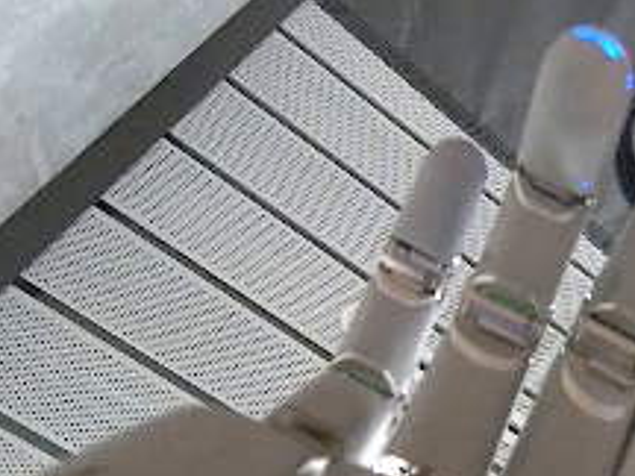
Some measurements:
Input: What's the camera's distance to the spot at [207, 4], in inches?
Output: Looks like 66.0 inches.
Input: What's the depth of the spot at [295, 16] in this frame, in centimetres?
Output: About 184.2 centimetres from the camera.
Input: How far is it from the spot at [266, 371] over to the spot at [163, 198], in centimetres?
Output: That's roughly 39.6 centimetres.
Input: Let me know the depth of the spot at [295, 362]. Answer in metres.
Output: The spot at [295, 362] sits about 1.504 metres away.
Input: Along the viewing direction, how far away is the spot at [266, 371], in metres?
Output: About 1.490 metres.
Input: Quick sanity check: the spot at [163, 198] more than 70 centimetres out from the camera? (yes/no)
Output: yes
